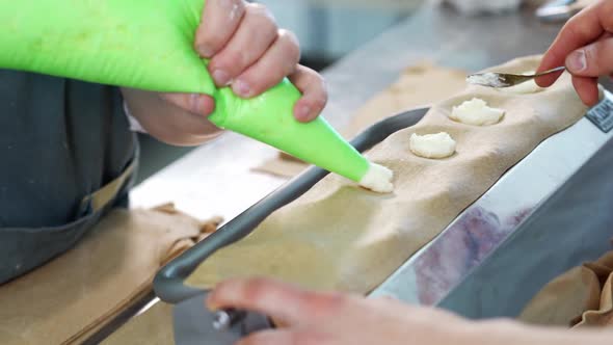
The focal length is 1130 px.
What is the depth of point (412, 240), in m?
0.833
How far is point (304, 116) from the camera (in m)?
0.870
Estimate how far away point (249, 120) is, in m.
0.863
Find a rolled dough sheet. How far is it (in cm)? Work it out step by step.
Position in the image: (402, 216)
Opposite edges: (190, 285), (574, 95)
Size in the image = √((574 - 190)² + (285 - 95)²) = 428 px
Actual size ≈ 33.0 cm
Depth = focal length × actual size / size in the image = 1130 × 33.0 / 428 = 87.1 cm
